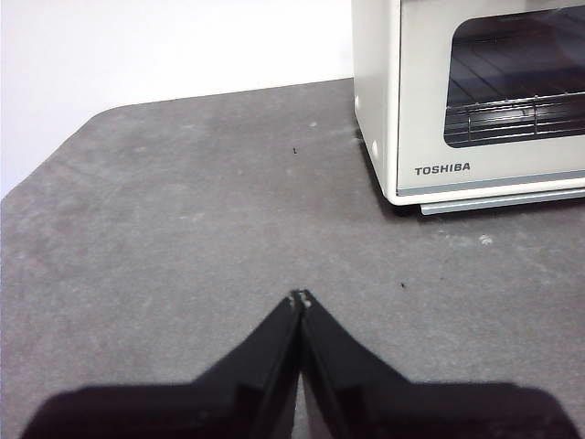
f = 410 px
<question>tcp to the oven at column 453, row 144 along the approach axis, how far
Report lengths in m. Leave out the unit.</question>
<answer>0.204</answer>
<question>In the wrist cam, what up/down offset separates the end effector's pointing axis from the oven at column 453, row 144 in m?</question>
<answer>up by 0.016</answer>
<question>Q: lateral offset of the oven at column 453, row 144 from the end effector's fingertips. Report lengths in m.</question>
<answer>right by 0.113</answer>
